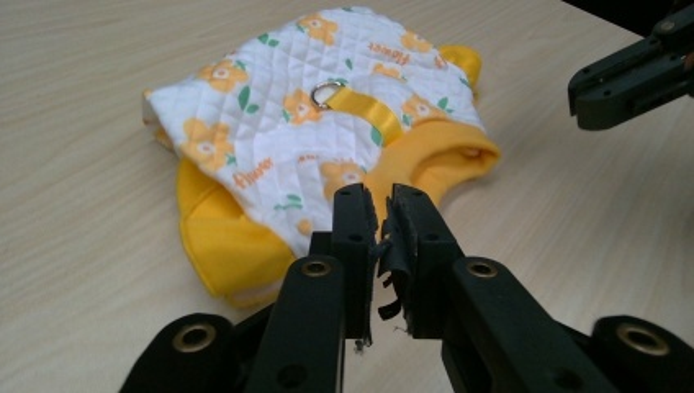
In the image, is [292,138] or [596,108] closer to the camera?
[596,108]

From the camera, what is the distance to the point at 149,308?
0.157m

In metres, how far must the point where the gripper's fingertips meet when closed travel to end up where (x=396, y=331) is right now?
0.076

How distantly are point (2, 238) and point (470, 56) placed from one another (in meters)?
0.304

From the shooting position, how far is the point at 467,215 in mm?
214

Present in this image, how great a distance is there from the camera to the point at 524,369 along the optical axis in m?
0.048

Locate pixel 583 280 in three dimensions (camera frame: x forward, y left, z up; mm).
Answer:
(197, -132, -47)

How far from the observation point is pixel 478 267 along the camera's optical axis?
7.3 cm

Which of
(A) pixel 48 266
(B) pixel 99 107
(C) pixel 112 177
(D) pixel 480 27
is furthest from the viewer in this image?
(D) pixel 480 27

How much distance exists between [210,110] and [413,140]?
0.361 feet

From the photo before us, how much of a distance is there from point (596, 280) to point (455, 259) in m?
0.171

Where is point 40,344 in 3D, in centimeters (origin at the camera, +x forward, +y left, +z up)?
(14.2, 12.4, -6.0)

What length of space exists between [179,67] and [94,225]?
0.456 feet

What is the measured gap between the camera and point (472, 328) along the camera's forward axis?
6.2cm

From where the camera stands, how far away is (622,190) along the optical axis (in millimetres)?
248

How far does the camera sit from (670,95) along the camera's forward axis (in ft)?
0.513

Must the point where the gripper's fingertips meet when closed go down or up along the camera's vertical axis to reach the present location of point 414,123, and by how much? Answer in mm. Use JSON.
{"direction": "up", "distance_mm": 51}

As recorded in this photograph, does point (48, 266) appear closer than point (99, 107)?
Yes

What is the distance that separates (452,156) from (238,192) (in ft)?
0.415

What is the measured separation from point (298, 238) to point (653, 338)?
0.124m

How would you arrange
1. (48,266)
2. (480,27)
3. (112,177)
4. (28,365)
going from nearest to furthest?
1. (28,365)
2. (48,266)
3. (112,177)
4. (480,27)

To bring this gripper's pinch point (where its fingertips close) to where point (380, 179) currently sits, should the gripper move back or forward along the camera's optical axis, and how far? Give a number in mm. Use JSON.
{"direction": "forward", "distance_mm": 68}

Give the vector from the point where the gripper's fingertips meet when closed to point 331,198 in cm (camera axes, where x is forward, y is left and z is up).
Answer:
(5.6, 1.7, 0.6)

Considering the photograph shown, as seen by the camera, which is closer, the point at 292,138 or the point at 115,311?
the point at 115,311

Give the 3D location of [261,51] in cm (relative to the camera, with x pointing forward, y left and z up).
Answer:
(21.2, 5.2, 8.7)

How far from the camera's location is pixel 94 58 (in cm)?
25.5

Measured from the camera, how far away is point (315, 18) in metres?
0.244
